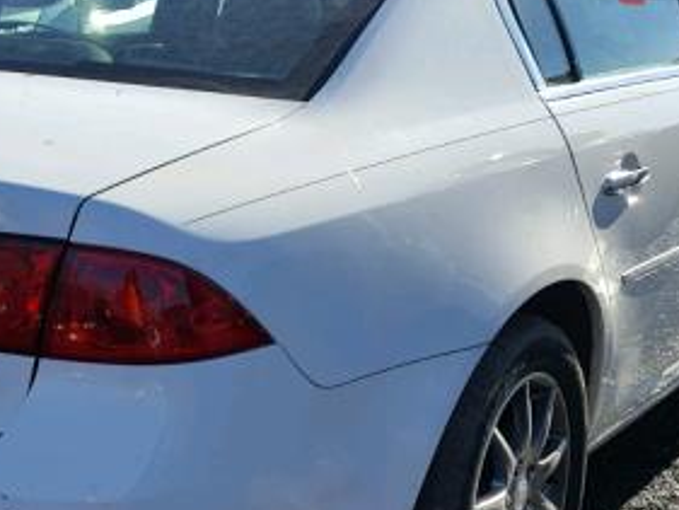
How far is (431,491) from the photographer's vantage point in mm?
2641

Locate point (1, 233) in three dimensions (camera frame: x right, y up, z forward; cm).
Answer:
(-51, 3, 215)

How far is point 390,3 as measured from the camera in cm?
282

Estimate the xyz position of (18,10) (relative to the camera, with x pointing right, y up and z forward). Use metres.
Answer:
(-0.71, 0.54, 3.14)

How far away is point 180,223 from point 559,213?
41.0 inches

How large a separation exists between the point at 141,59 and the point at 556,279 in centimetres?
93

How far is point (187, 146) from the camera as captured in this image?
234cm

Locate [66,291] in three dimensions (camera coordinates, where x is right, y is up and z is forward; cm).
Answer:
(-41, -5, 212)

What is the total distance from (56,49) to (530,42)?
1.00 m

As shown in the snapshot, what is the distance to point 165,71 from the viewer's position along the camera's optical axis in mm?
2758

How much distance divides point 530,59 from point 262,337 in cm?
113

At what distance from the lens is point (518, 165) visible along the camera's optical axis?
283 cm

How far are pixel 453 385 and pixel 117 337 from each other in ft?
2.38

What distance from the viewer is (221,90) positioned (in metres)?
2.64

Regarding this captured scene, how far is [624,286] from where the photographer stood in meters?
3.26

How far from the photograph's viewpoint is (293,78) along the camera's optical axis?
264cm

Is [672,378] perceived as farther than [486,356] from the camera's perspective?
Yes

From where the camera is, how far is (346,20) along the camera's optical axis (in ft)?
9.14

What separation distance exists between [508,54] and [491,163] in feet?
1.11
